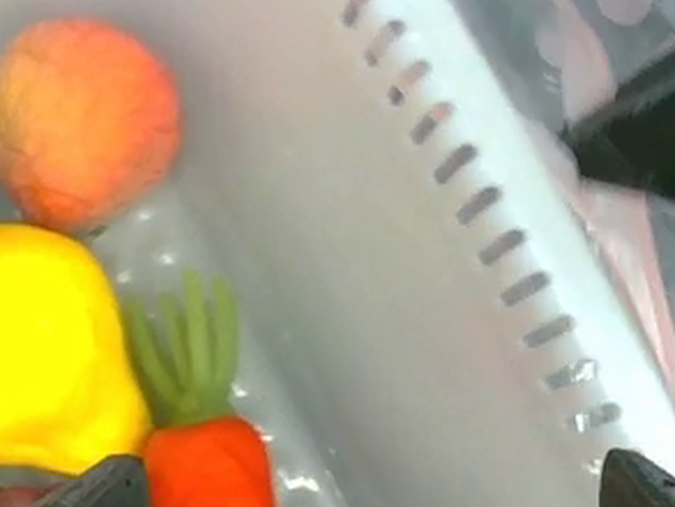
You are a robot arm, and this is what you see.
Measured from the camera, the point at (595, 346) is 23.2 centimeters away.
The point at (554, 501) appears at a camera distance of 25.8 centimeters.
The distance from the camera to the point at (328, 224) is 30.8 centimeters.
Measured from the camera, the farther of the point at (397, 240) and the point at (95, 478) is the point at (397, 240).
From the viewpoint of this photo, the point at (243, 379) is 36.2 centimeters away.
